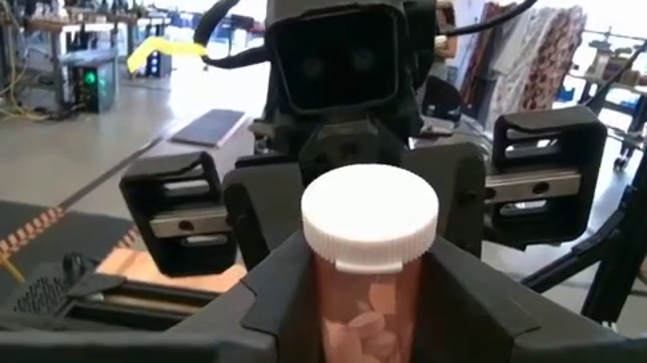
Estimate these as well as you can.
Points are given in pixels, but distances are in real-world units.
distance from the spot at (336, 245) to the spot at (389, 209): 0.013 m
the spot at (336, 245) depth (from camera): 0.079 m
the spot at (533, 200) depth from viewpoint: 0.177 m
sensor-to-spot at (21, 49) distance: 3.797 m
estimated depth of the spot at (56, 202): 2.517 m
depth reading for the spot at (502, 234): 0.183 m
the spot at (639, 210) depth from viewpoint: 0.529 m
